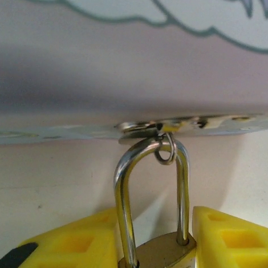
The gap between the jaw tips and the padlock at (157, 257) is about 0.018 m.
